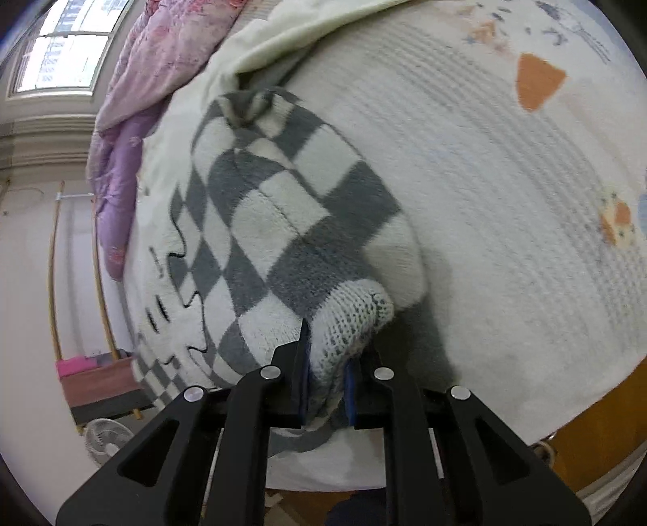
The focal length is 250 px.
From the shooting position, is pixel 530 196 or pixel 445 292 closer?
pixel 530 196

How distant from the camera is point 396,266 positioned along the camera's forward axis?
17.8cm

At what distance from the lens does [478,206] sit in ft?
0.482

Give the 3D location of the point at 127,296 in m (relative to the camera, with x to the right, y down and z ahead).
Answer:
(-0.883, 0.144, 0.858)

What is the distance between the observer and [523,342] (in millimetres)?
133

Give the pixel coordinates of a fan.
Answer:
(107, 439)

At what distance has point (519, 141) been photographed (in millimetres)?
119

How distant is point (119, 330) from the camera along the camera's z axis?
4.817 feet

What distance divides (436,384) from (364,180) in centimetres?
17.8

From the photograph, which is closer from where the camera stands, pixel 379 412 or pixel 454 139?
pixel 379 412

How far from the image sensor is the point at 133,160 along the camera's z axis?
53.6 centimetres

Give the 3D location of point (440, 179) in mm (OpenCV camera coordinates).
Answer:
(85, -62, 161)

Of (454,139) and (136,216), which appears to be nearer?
(454,139)

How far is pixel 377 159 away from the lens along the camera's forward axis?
0.607ft

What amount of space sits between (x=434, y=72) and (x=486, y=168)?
91 millimetres

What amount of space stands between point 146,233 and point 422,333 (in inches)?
24.65

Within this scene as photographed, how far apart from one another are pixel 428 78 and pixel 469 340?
20.9 cm

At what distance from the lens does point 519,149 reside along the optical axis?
12.1 cm
